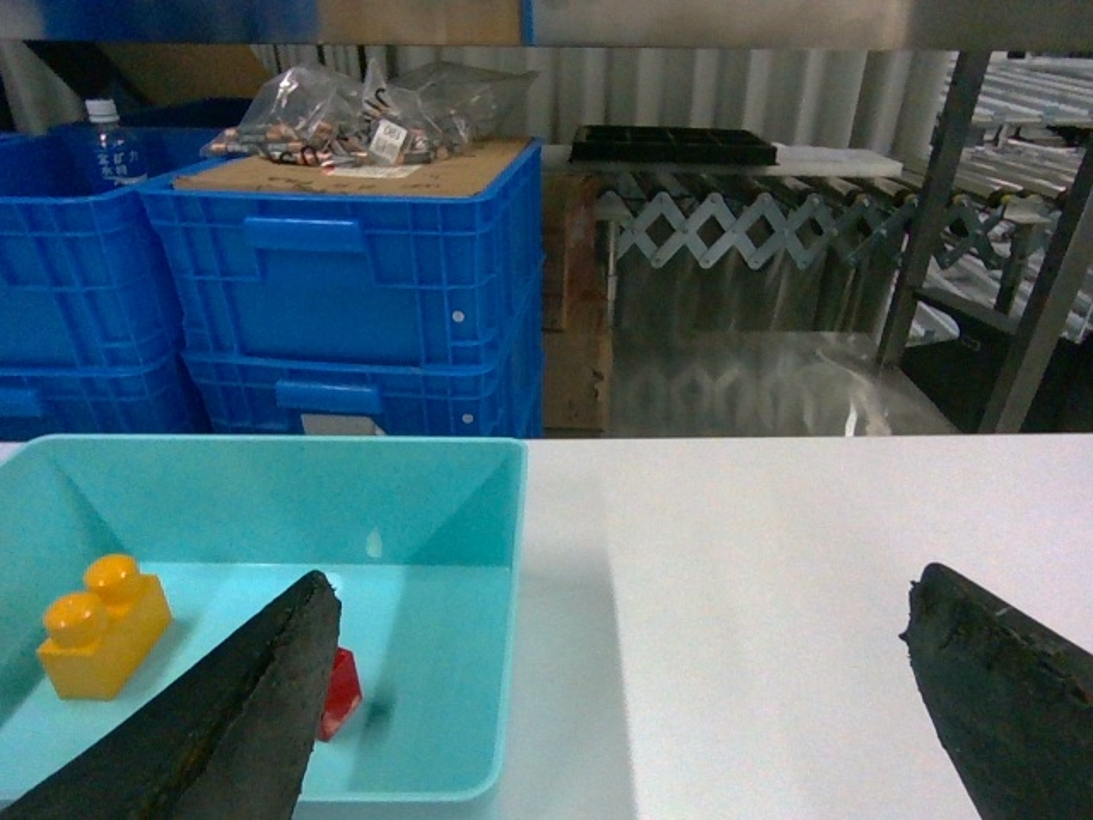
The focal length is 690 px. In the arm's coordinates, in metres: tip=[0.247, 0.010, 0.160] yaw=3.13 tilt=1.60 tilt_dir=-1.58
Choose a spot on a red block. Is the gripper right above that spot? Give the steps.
Red block: pixel (344, 694)
Where the gripper would land: below the image
Offset right in the image ≈ -0.120 m
Offset up in the image ≈ 0.172 m
Image right, in the arm's axes = (cos(yaw), sin(yaw)) = (cos(3.13), sin(3.13)) = (-1.000, 0.012)
Image up, in the arm's axes = (-sin(yaw), cos(yaw)) = (-0.012, -1.000)
Move = offset right * image right + offset up * image up = -0.120 * (-1.000, 0.012) + 0.172 * (-0.012, -1.000) = (0.118, -0.173) m
Goal = tip + move = (0.247, 0.010) + (0.118, -0.173) = (0.365, -0.163) m
Length of the move = sqrt(0.118^2 + (-0.173)^2) = 0.209 m
Lined up (within 0.02 m)? 0.209 >= 0.02, so no
